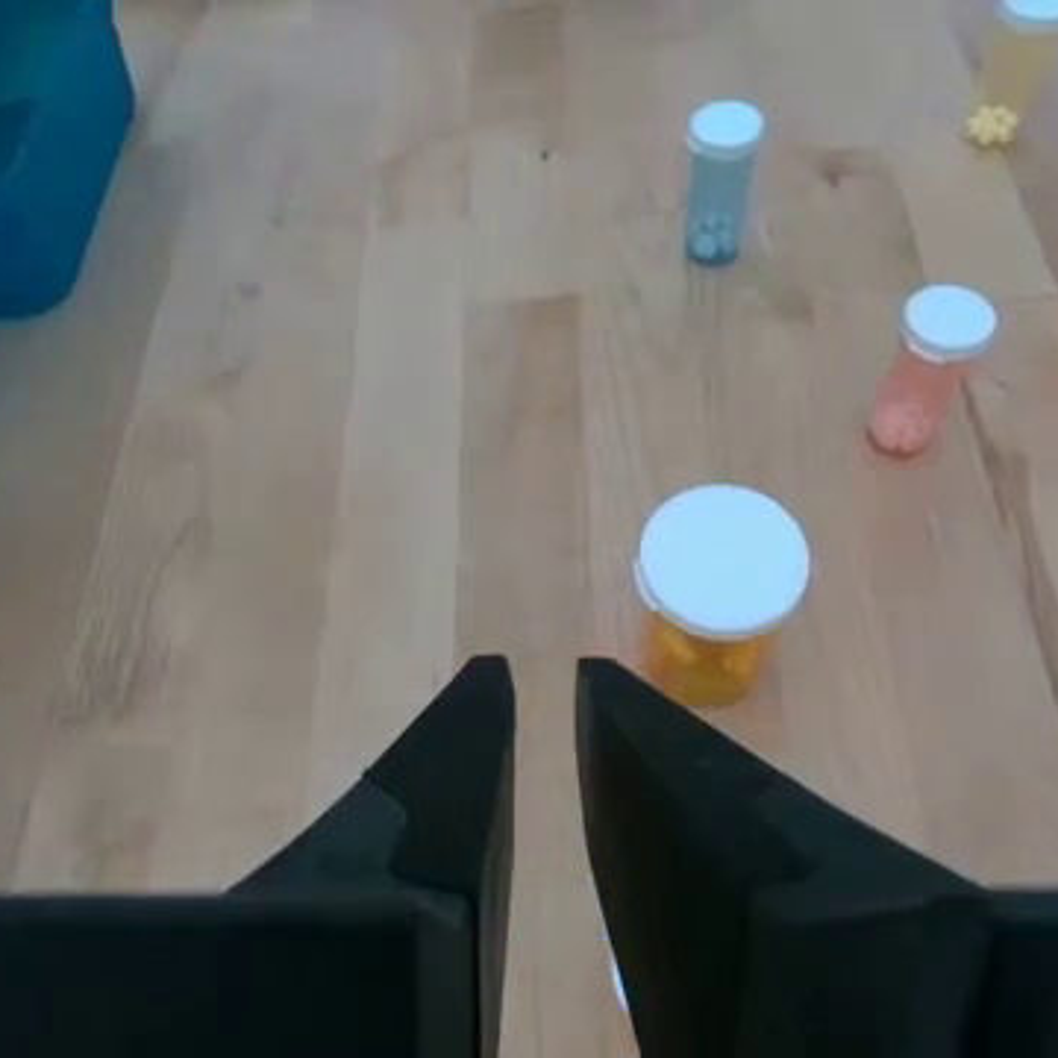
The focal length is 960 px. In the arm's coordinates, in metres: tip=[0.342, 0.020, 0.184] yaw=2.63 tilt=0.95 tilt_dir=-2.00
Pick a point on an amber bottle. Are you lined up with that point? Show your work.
Amber bottle: at (718, 592)
Going straight down, the gripper lands at: (581, 985)
Gap right in the image: about 0.043 m
Gap up in the image: about 0.084 m
Image right, in the arm's axes = (cos(yaw), sin(yaw)) = (cos(2.63), sin(2.63)) = (-0.872, 0.490)
Image up, in the arm's axes = (-sin(yaw), cos(yaw)) = (-0.490, -0.872)
Move = gap right * image right + gap up * image up = 0.043 * (-0.872, 0.490) + 0.084 * (-0.490, -0.872) = (-0.079, -0.052) m
Target = tip + move = (0.342, 0.020) + (-0.079, -0.052) = (0.263, -0.032) m
Length of the move = sqrt((-0.079)^2 + (-0.052)^2) = 0.095 m
Lined up (within 0.02 m)? 0.095 >= 0.02, so no
